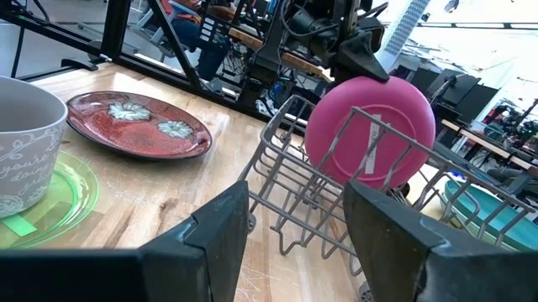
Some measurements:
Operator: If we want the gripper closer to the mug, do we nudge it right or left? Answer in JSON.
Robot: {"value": "left"}
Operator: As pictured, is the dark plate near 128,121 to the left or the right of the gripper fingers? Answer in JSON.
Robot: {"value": "left"}
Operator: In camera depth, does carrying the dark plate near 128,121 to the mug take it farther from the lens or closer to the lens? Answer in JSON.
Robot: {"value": "closer"}
